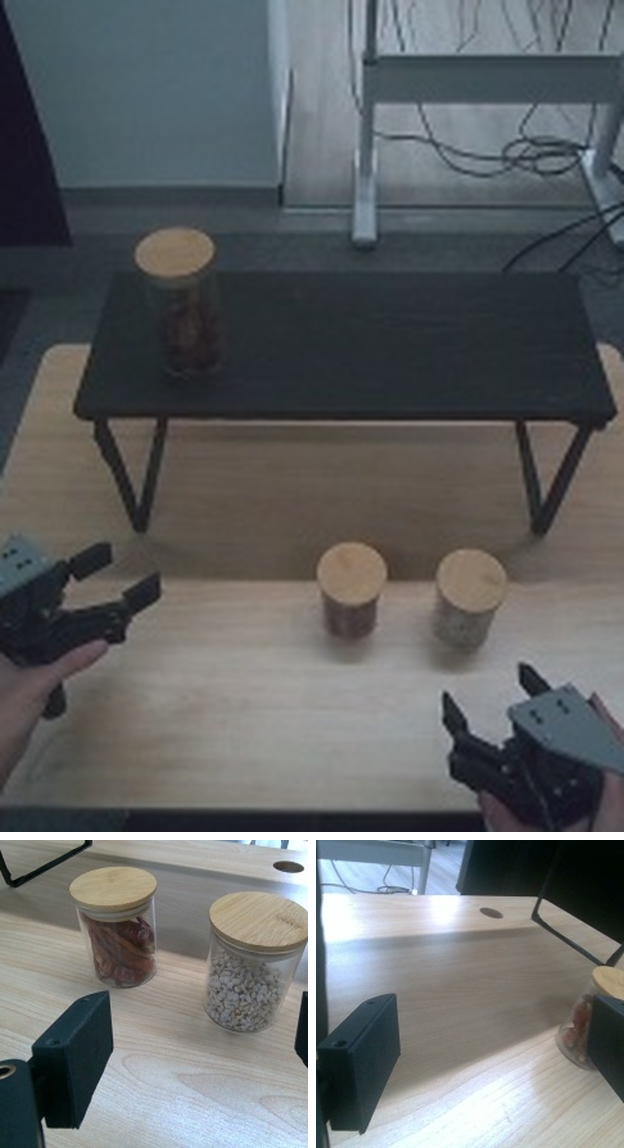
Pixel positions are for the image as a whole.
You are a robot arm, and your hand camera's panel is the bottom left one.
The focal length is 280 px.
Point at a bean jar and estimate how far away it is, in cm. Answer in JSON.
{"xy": [256, 961], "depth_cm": 17.2}
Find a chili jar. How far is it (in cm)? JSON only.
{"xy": [118, 928], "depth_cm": 21.3}
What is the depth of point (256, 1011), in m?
0.20
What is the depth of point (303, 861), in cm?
47.2
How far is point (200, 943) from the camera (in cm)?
30.6
